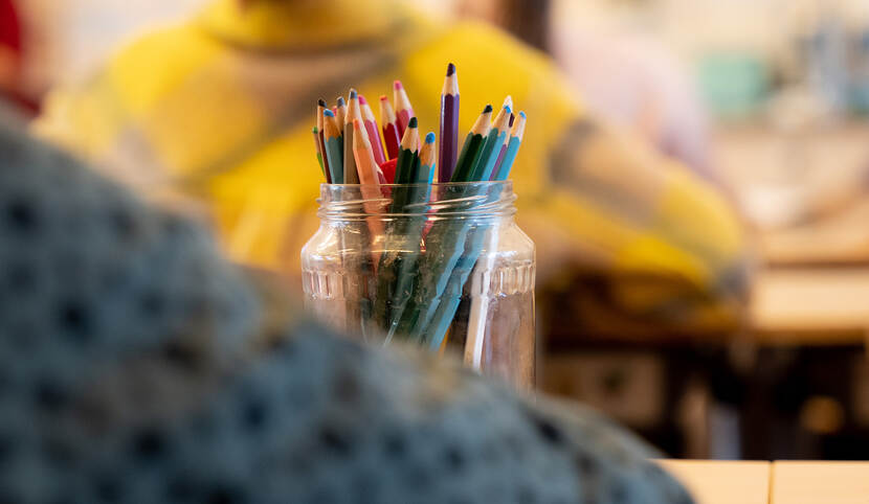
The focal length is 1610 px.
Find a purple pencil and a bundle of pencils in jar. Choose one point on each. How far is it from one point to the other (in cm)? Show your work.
Purple pencil: pixel (449, 126), depth ≈ 62.7 cm
Bundle of pencils in jar: pixel (418, 208), depth ≈ 60.1 cm
Offset in the image plane ≈ 3.5 cm
Depth offset = 62.7 − 60.1 = 2.6 cm
Straight-line distance = √(offset in the image plane² + depth offset²) = √(3.5² + 2.6²) = 4.4 cm
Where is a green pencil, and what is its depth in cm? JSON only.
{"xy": [472, 146], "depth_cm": 61.3}
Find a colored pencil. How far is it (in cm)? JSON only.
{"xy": [401, 236], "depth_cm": 60.3}
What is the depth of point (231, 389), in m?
0.395
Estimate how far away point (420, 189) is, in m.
0.598
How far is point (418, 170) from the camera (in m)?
0.601
